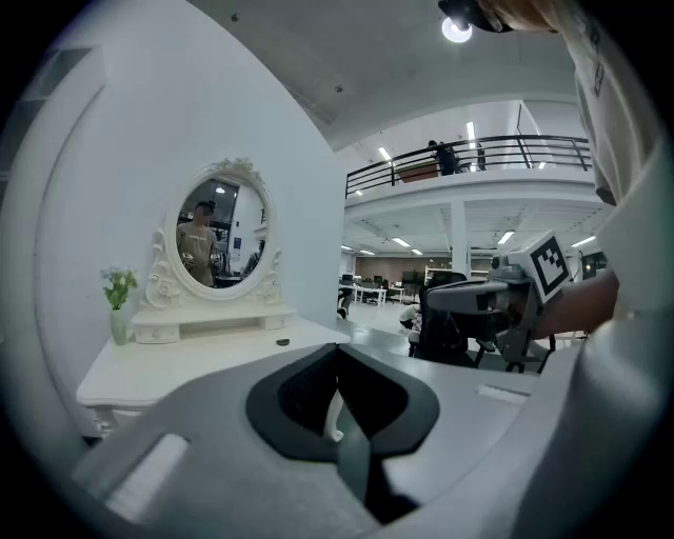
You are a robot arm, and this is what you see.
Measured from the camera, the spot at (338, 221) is 1.38 m away.
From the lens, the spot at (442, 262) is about 5.38 m away.
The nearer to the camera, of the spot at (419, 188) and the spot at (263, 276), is the spot at (263, 276).
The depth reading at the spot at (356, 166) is 4.27 m.
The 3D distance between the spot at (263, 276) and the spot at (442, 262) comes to 6.36 m.
